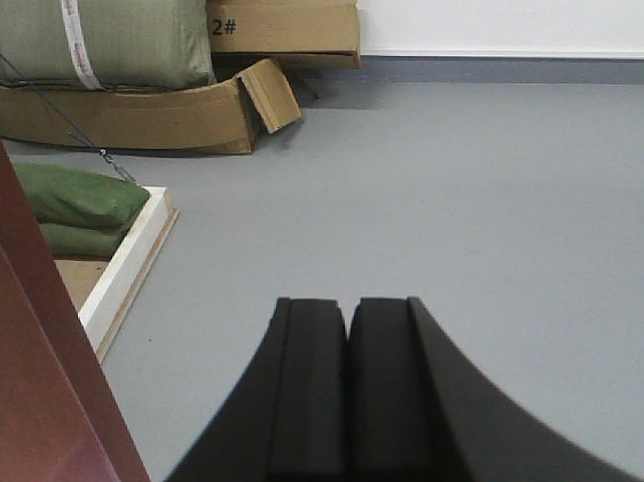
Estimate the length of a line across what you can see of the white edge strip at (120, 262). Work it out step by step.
Real size ≈ 7.5 cm
Edge pixels: (111, 258), (137, 272)
Size in pixels = √((137 - 111)² + (272 - 258)²) = 30 px
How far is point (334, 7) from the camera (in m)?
1.89
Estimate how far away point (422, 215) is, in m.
1.59
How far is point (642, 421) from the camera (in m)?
1.08
